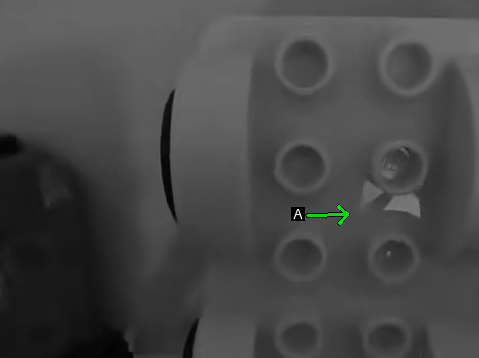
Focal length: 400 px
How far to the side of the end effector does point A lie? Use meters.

Around 0.010 m right.

